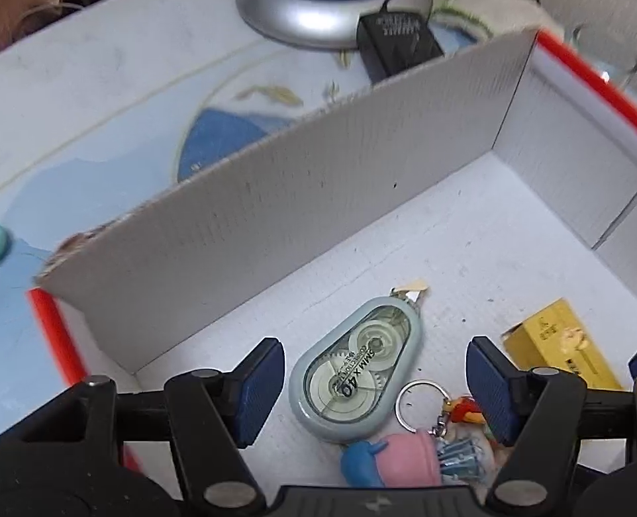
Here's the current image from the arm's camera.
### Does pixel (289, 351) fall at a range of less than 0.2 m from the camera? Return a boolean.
False

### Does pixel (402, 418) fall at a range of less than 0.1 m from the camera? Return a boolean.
False

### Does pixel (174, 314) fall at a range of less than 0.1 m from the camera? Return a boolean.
False

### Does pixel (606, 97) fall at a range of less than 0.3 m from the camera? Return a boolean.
True

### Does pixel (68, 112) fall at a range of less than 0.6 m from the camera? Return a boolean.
True

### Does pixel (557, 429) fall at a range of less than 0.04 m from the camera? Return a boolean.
False

